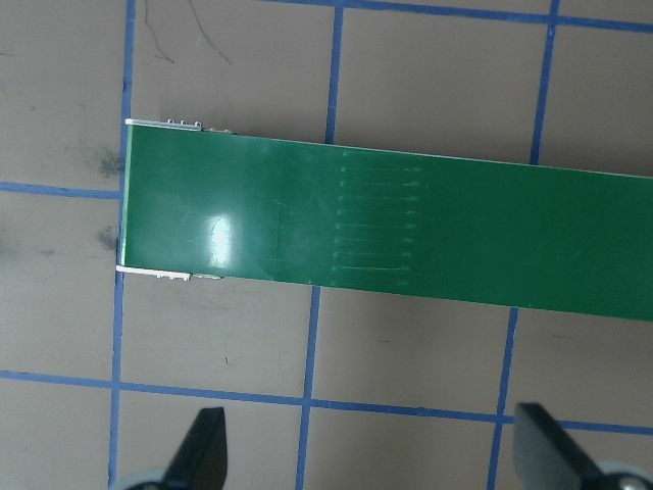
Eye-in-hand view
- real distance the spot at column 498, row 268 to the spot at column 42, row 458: 0.605m.
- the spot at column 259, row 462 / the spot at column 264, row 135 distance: 0.404m.
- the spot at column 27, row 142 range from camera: 0.558m.
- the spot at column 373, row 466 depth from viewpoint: 0.589m.
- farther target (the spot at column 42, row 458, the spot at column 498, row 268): The spot at column 42, row 458.
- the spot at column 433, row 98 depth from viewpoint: 0.545m.
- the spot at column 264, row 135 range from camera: 0.553m.
